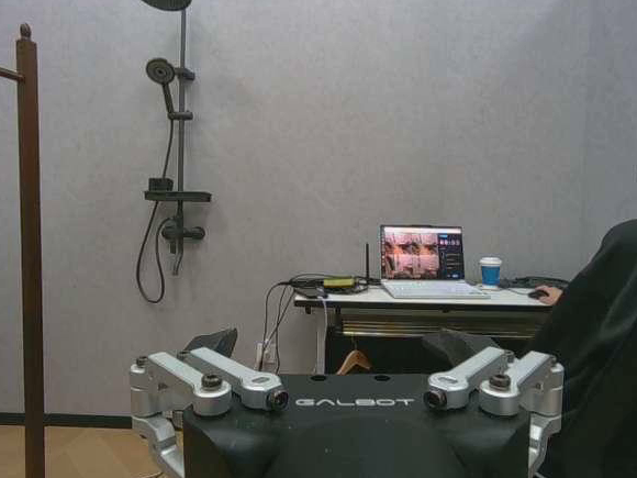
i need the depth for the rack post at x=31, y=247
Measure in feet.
3.9 ft.
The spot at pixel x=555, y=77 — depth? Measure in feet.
6.1 ft.
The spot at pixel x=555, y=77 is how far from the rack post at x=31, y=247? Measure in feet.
6.9 ft.
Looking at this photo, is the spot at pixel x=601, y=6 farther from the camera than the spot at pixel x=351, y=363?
Yes.
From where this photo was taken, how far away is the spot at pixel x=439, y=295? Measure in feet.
4.9 ft.
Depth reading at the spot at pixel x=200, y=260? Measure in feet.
6.5 ft.
